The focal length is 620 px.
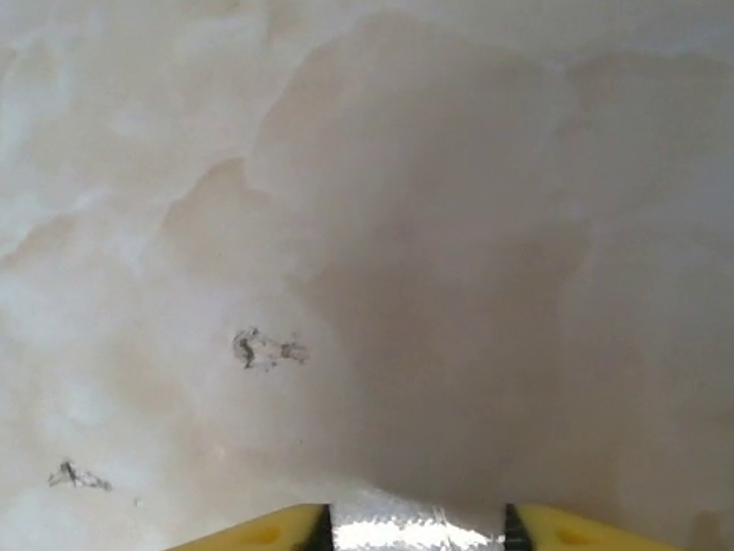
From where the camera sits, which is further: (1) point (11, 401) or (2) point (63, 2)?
(1) point (11, 401)

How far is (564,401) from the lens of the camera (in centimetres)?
8.7

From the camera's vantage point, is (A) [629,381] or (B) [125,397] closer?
(A) [629,381]

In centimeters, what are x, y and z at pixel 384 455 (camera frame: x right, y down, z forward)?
(0.3, 2.9, 9.9)

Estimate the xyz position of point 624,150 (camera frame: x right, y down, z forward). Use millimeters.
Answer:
(33, -16, 79)

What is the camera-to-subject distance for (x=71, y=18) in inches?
4.31

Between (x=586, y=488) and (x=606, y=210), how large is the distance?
0.040 meters

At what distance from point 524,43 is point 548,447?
0.186 ft

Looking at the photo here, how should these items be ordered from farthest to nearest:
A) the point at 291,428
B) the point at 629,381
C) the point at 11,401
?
the point at 11,401 → the point at 291,428 → the point at 629,381

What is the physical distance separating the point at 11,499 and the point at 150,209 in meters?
0.075

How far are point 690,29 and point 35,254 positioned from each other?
11.5cm

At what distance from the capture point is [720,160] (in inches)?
2.93

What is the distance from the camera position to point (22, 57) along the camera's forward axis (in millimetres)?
115

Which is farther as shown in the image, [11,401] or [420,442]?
[11,401]

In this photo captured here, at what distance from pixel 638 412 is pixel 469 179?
4.0 centimetres

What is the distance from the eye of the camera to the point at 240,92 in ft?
0.326

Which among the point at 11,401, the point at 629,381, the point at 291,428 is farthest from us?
the point at 11,401

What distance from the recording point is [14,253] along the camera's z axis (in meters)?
0.123

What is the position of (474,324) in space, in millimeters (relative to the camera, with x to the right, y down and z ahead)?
(16, 7, 90)

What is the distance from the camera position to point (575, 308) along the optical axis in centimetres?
8.4

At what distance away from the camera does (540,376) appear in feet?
0.287

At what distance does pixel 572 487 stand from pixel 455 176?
0.049m

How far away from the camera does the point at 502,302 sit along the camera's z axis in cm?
8.8
